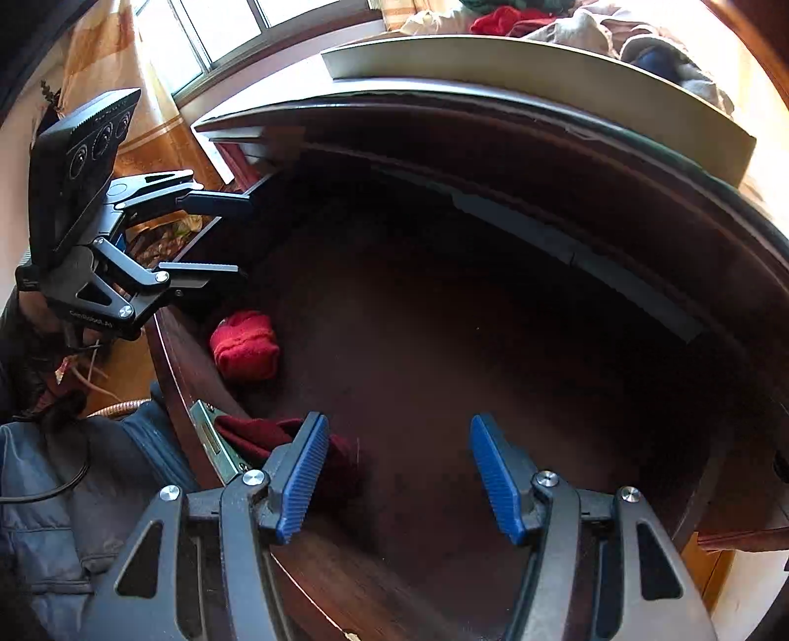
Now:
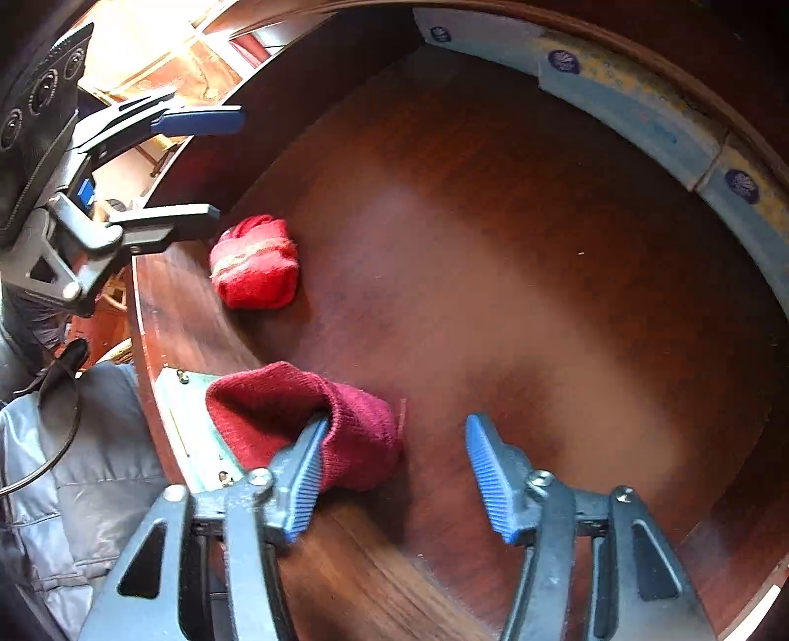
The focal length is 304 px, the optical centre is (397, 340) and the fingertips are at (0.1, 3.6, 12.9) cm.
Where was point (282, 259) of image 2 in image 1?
[269, 343]
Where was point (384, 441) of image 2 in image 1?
[349, 463]
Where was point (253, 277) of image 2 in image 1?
[249, 355]
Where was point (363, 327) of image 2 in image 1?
[328, 393]
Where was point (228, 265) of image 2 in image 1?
[228, 345]
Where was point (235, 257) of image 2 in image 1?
[233, 339]
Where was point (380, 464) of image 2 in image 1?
[347, 482]
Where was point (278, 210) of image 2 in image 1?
[262, 309]
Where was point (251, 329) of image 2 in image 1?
[237, 399]
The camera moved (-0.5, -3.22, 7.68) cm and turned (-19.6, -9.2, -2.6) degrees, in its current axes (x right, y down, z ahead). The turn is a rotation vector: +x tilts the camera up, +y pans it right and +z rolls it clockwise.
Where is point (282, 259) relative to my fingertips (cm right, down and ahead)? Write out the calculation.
In image 1: (269, 343)
Lens distortion: too large to triangulate
Estimated depth: about 15.8 cm
Right of the camera: about -6.5 cm
Down from the camera: about -4.6 cm
From the fingertips = (right, down, depth) - fingertips = (-6.5, -4.6, 15.8) - (0.1, 3.6, 12.9) = (-6.6, -8.2, 2.9) cm
Would the fingertips close on that exact spot? no
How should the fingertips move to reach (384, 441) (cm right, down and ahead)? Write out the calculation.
In image 1: (349, 463)
Lens distortion: too large to triangulate
Estimated depth: about 12.9 cm
Right of the camera = (x - centre x) * depth / focal length = (384 - 397) * 12.9 / 304 = -0.6 cm
Down from the camera = (y - centre y) * depth / focal length = (441 - 340) * 12.9 / 304 = 4.3 cm
From the fingertips = (right, down, depth) - fingertips = (-0.6, 4.3, 12.9) - (0.1, 3.6, 12.9) = (-0.7, 0.7, 0.0) cm
Would the fingertips close on that exact spot? yes
